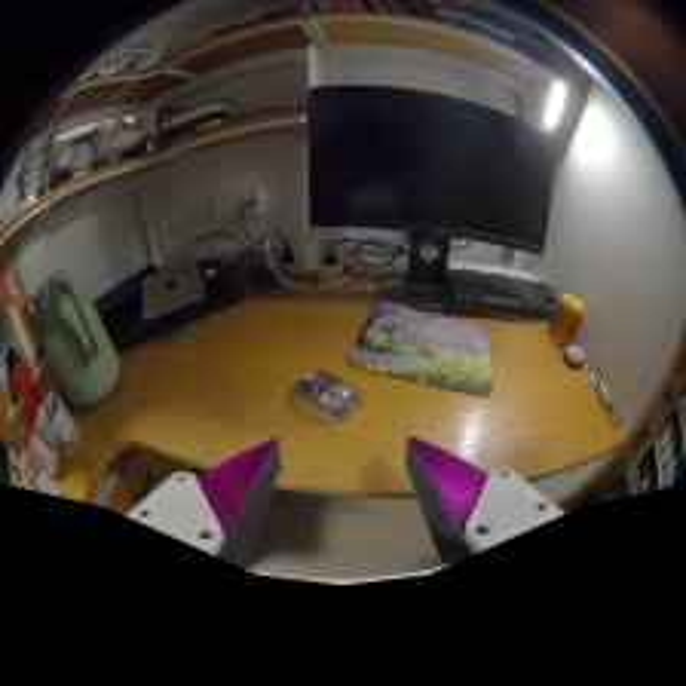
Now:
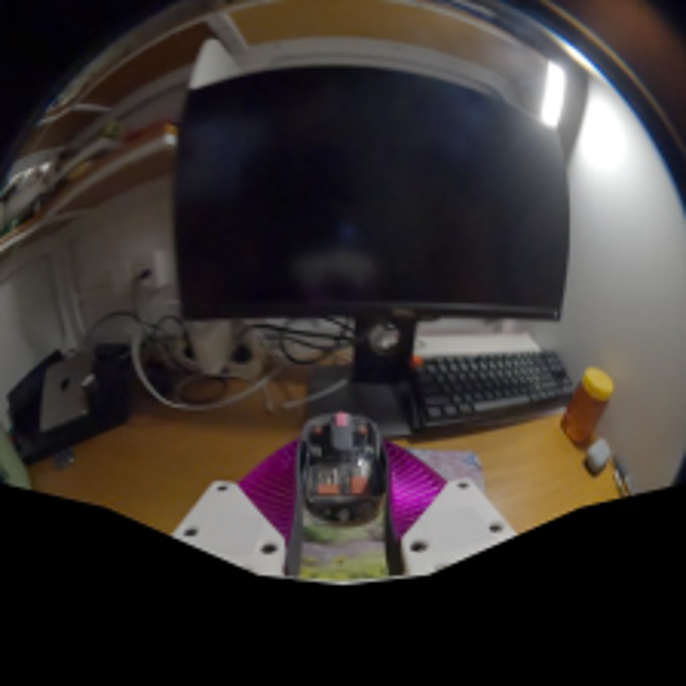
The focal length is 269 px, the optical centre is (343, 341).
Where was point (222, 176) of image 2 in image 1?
[344, 149]
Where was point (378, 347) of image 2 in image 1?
[425, 259]
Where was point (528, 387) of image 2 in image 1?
[522, 298]
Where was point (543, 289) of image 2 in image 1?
[528, 231]
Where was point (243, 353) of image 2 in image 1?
[331, 259]
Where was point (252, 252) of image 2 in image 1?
[361, 192]
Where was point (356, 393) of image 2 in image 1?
[410, 286]
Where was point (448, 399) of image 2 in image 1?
[467, 291]
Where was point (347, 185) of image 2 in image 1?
[414, 163]
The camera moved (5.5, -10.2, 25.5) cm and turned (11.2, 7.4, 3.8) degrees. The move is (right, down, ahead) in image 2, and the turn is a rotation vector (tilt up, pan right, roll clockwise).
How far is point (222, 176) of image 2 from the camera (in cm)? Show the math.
Match in image 1: (344, 149)
Lens distortion: too large to triangulate
Estimated depth ≈ 23.1 cm
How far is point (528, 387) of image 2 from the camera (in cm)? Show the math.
Match in image 1: (522, 298)
Lens distortion: too large to triangulate
Estimated depth ≈ 38.4 cm
